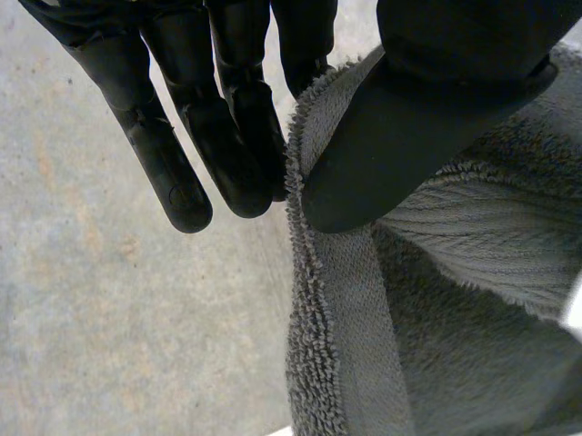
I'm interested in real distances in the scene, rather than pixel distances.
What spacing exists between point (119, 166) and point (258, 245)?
0.302m

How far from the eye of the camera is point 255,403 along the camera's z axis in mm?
664

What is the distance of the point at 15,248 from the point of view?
60.5 centimetres

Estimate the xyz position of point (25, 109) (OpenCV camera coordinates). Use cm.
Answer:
(-48.2, -20.2, 63.9)

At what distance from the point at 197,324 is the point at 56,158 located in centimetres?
39.7

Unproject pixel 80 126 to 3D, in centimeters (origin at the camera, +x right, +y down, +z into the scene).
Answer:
(-39.3, -17.6, 65.9)

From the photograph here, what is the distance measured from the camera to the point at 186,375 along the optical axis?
643 mm

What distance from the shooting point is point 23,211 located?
61.6 cm

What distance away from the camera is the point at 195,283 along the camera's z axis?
2.196 feet

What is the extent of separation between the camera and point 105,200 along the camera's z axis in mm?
652

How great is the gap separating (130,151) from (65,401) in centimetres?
45.0

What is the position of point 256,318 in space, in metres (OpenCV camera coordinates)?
(-0.067, 0.188, 0.688)

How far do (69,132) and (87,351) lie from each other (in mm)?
396

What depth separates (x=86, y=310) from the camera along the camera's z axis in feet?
2.031

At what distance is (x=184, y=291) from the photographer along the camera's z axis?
26.10 inches

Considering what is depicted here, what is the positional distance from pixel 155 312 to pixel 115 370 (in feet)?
0.382

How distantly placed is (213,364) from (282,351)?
0.132 metres

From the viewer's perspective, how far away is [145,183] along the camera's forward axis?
673 millimetres
